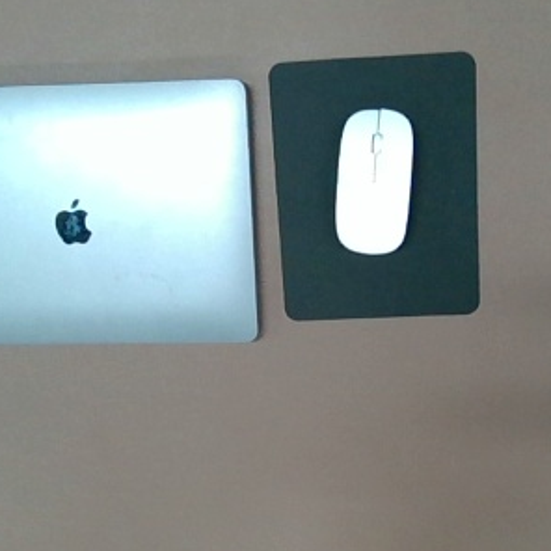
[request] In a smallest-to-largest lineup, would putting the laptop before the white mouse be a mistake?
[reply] Yes
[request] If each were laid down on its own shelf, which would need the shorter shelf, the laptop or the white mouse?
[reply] The white mouse
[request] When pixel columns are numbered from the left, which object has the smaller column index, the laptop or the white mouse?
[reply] The laptop
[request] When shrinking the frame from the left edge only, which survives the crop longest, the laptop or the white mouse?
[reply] The white mouse
